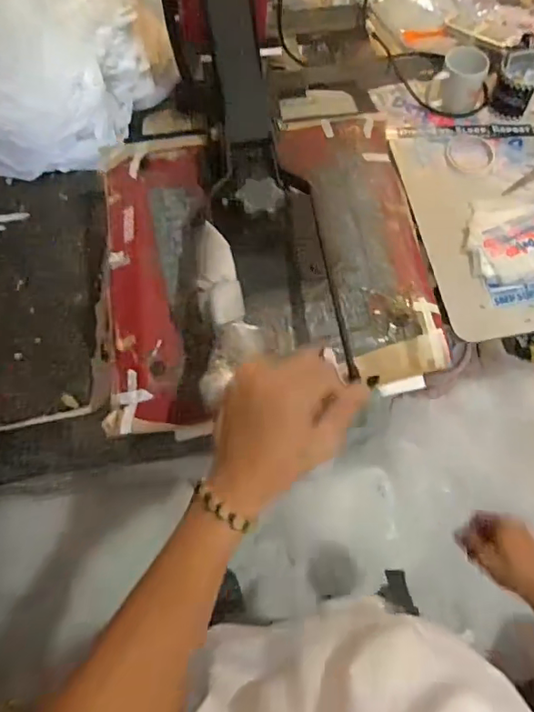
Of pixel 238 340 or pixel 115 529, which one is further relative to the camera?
pixel 115 529

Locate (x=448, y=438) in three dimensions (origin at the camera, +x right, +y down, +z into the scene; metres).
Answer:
(0.491, 0.211, 1.394)

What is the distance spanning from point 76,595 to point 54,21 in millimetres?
1283

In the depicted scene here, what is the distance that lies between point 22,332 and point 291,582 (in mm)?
848

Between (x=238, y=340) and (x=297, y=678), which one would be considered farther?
(x=238, y=340)

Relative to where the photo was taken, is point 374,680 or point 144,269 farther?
point 144,269

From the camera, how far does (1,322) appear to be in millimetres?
892

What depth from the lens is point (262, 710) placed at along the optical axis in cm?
41.1

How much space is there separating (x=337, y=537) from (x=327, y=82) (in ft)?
3.48

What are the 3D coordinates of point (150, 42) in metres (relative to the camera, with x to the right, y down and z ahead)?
(-0.202, -0.543, 0.833)

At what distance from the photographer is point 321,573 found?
1.34 meters

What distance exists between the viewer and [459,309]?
75.5 cm

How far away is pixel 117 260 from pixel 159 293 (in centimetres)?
7.6

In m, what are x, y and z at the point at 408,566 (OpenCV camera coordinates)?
(0.355, 0.499, 1.348)

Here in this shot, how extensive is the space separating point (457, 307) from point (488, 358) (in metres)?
0.72

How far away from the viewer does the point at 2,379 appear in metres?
0.90

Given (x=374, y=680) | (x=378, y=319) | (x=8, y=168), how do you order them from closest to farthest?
(x=374, y=680)
(x=378, y=319)
(x=8, y=168)

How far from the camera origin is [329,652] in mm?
435

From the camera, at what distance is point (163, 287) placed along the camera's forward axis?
0.63 m

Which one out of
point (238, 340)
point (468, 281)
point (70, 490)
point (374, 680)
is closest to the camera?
point (374, 680)

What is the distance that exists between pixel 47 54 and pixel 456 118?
0.68 m

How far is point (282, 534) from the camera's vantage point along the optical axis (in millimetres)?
1356

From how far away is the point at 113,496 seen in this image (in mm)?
1471
